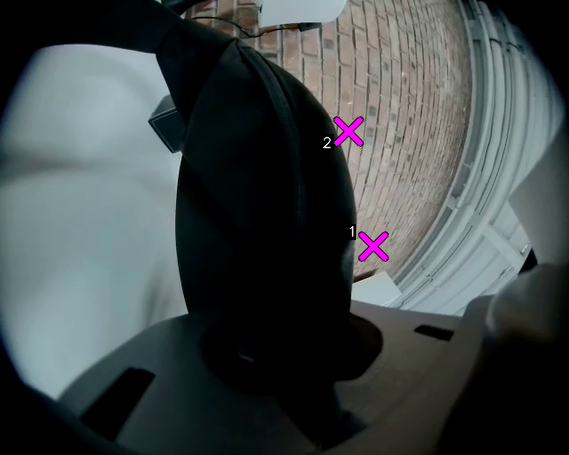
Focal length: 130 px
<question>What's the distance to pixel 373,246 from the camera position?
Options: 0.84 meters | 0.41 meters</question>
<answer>0.84 meters</answer>
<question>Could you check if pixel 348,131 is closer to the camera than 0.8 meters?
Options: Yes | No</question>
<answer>Yes</answer>
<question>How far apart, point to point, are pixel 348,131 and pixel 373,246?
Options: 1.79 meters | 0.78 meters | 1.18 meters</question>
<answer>0.78 meters</answer>
